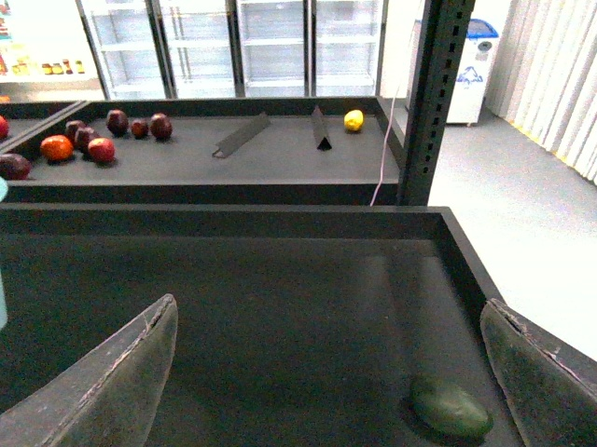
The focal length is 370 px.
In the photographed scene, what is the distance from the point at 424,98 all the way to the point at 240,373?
572 millimetres

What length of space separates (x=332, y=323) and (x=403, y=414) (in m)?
0.181

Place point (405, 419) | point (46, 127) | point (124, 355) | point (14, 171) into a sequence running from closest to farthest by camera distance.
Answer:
1. point (124, 355)
2. point (405, 419)
3. point (14, 171)
4. point (46, 127)

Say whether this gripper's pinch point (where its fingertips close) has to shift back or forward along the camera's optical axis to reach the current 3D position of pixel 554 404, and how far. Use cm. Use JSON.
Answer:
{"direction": "back", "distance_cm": 2.6}

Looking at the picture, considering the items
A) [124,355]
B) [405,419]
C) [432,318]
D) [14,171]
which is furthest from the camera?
[14,171]

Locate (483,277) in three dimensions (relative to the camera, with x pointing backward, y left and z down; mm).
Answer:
(-623, -312, 83)

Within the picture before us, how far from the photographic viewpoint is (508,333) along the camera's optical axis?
0.286ft

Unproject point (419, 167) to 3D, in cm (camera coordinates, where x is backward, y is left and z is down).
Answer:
(-75.5, -24.5, -12.4)

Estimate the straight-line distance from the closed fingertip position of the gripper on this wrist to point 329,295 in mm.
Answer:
582

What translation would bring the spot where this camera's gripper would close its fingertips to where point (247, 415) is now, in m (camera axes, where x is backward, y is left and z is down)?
(-0.382, 0.075, 0.223)

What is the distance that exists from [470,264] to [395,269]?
13.8 cm

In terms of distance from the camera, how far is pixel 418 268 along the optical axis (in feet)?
2.400

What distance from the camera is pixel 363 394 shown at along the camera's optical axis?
1.654 ft

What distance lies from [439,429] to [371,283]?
28.9 cm

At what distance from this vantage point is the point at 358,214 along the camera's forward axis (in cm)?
78.1

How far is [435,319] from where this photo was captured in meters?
0.620

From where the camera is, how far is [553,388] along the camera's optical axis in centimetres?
7.5

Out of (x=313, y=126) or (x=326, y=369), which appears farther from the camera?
(x=313, y=126)

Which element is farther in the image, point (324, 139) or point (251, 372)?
point (324, 139)

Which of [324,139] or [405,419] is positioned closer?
[405,419]

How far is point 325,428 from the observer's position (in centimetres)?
46.4

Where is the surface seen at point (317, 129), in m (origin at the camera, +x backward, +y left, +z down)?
(-1.295, -0.066, -0.343)

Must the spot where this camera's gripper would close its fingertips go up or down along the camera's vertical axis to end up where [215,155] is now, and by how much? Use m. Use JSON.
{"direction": "up", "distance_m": 0.251}

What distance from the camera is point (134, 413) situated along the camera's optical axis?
79 millimetres

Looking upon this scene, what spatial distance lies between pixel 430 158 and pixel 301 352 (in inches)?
17.96

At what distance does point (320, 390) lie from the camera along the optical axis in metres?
0.512

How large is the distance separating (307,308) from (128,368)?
1.915ft
